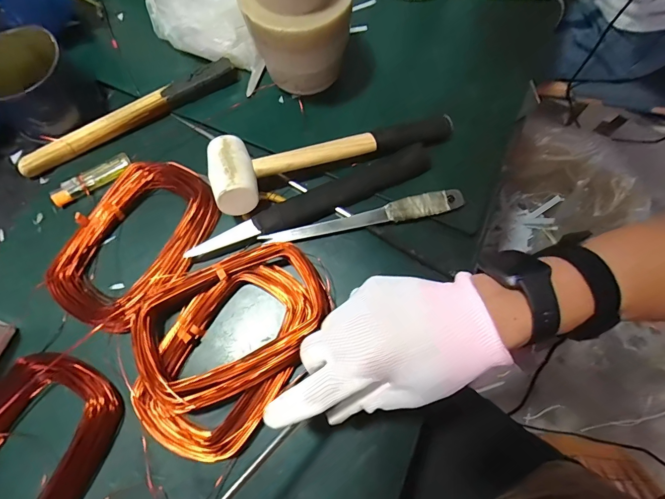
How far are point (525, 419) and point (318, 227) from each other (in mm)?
1000

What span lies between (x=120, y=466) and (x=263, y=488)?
0.133m

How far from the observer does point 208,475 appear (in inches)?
13.17

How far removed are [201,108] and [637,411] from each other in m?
1.388

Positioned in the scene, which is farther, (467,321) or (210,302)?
(210,302)

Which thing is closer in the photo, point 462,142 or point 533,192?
point 462,142

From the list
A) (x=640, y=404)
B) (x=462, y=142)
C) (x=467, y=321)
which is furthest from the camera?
(x=640, y=404)

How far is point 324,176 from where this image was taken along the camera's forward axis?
419mm

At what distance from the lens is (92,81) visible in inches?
18.24

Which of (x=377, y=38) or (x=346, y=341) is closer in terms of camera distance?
(x=346, y=341)

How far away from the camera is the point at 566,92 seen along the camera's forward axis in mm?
869

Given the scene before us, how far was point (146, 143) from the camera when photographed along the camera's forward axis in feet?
1.458

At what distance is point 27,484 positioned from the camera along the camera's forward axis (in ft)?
1.107

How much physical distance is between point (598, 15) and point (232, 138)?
795mm

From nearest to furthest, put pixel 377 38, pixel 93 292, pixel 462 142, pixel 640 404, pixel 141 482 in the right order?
pixel 141 482 → pixel 93 292 → pixel 462 142 → pixel 377 38 → pixel 640 404

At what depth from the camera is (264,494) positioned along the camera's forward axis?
0.326 m

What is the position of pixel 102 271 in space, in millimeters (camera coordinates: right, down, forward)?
(-235, 23, 394)

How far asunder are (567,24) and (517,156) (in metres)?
0.277

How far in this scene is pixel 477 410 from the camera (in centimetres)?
49.1

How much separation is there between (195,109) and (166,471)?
0.376 meters

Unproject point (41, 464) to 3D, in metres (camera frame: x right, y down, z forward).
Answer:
(-0.259, 0.191, 0.344)

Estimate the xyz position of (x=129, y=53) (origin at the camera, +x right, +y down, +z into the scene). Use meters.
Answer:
(-0.254, -0.245, 0.482)

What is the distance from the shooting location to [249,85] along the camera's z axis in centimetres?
45.9
